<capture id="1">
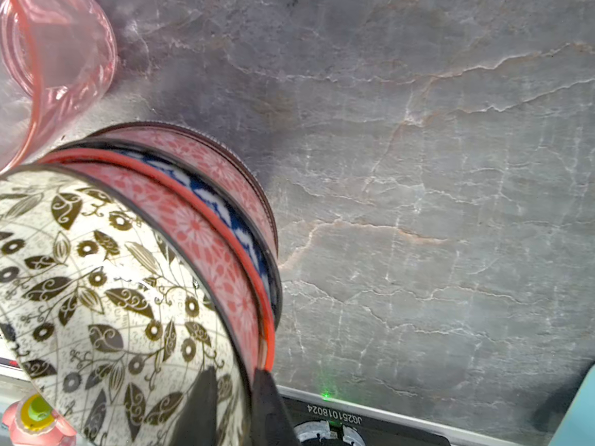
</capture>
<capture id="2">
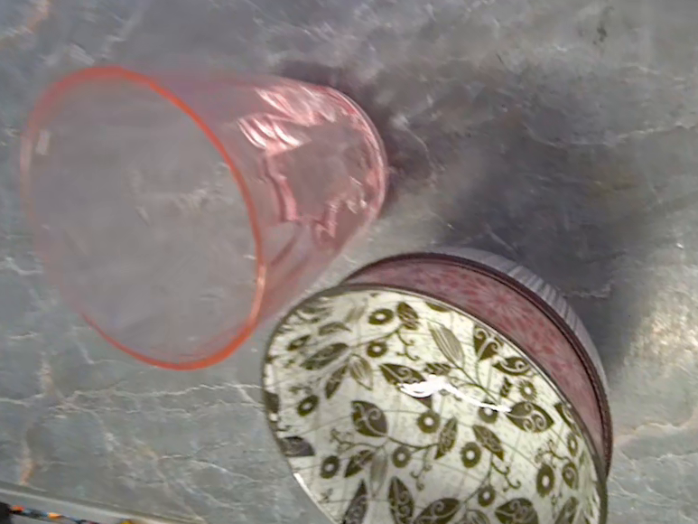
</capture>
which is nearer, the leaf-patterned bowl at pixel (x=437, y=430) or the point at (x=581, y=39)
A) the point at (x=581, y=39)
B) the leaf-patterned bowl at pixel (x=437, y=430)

A) the point at (x=581, y=39)

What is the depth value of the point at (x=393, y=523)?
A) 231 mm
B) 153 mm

A) 231 mm

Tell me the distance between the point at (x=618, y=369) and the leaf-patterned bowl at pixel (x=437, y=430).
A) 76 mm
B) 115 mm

A) 76 mm

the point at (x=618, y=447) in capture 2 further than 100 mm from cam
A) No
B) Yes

B) Yes

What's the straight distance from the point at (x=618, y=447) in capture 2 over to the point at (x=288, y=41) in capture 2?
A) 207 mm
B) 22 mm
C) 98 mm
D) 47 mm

A) 207 mm

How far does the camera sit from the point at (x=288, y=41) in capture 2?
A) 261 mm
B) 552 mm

A) 261 mm

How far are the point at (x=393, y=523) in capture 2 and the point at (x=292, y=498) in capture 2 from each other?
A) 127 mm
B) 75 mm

A) 127 mm

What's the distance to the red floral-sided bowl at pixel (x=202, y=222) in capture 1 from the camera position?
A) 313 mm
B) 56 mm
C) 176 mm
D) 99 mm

D) 99 mm

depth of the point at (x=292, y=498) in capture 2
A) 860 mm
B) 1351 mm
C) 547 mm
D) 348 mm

D) 348 mm

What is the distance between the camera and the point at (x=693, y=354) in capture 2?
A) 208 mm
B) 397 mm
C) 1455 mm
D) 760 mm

A) 208 mm

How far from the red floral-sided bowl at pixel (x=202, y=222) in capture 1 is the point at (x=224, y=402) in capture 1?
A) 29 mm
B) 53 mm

B) 53 mm

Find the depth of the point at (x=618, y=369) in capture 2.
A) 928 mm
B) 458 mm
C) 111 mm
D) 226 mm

D) 226 mm

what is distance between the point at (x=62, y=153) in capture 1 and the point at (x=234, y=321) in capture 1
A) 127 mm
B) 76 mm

B) 76 mm

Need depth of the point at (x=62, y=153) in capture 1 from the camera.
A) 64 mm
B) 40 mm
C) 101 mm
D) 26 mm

C) 101 mm

